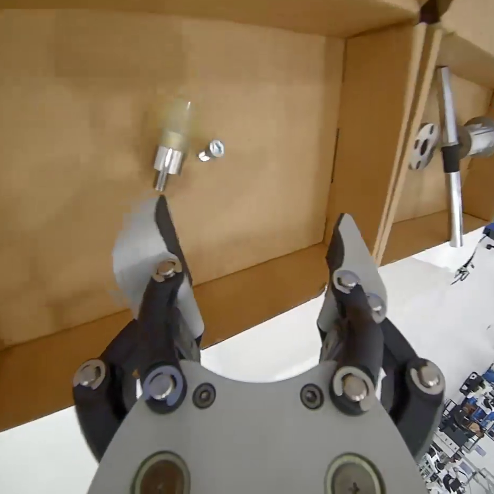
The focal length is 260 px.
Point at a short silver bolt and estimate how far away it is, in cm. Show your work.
Location: (212, 149)
Opposite edges: (198, 154), (224, 146)
Size in the image = √((224 - 198)² + (154 - 146)²) = 27 px
True size ≈ 2.0 cm
Distance from the camera = focal length · true size / size in the image = 260 · 2.0 / 27 = 19.3 cm
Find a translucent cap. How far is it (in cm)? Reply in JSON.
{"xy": [171, 144], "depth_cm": 15.9}
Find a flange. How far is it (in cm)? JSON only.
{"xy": [482, 137], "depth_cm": 31.5}
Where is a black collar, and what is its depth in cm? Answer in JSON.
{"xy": [451, 161], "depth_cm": 30.2}
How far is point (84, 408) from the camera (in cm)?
6.4
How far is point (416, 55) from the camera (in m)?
0.175
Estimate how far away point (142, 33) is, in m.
0.142
